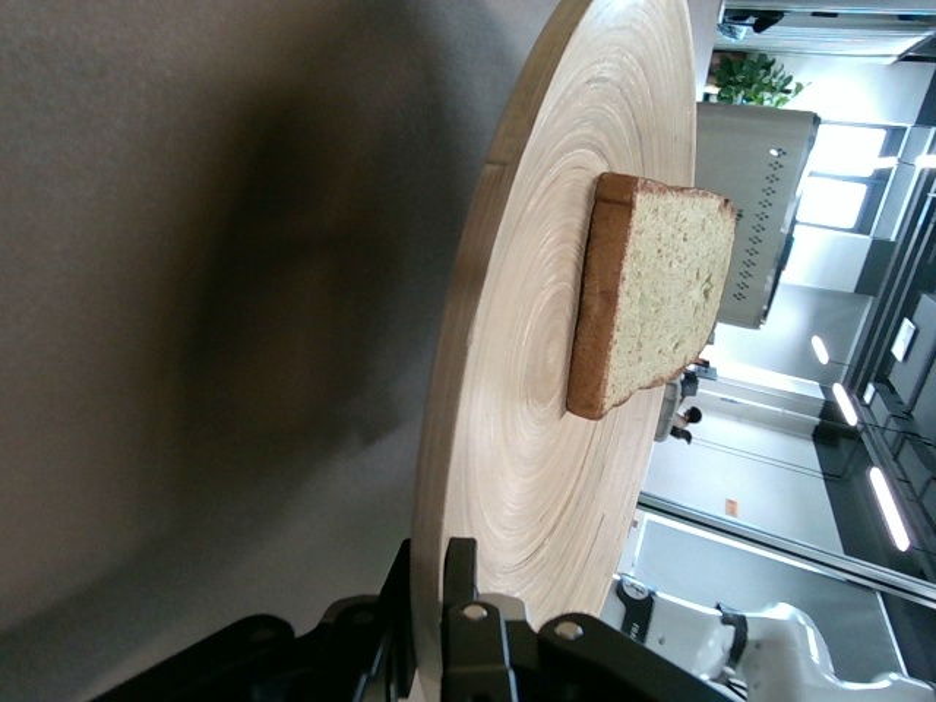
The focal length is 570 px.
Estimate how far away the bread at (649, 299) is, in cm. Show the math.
Physical size ≈ 9.6 cm
Edges: (632, 395), (670, 185)
Apparent size = sqrt((670 - 632)^2 + (395 - 185)^2) = 213 px
Depth = focal length * physical size / apparent size = 570 * 9.6 / 213 = 25.7 cm
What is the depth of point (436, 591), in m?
0.13
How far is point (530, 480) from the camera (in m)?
0.23
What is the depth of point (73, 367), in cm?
10.5
